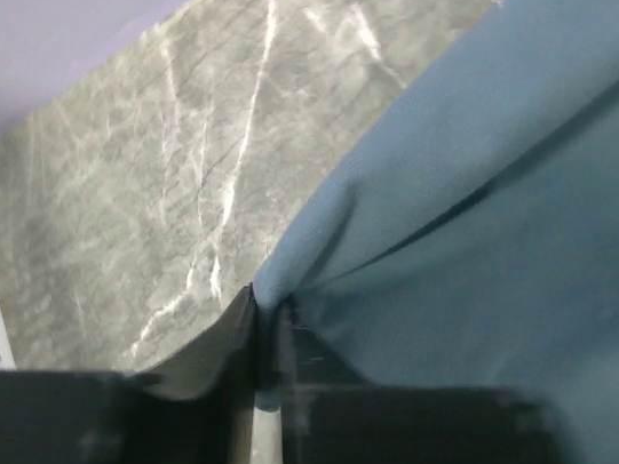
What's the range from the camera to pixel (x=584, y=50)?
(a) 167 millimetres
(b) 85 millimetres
a
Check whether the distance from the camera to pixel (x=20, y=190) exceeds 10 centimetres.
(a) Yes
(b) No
a
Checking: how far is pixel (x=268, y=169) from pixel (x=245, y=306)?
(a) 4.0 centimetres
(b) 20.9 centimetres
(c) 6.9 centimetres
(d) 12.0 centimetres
d
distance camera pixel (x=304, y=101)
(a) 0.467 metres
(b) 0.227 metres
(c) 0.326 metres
b
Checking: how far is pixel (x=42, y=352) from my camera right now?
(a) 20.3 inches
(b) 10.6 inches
b
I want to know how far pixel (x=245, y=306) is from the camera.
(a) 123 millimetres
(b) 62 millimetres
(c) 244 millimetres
a
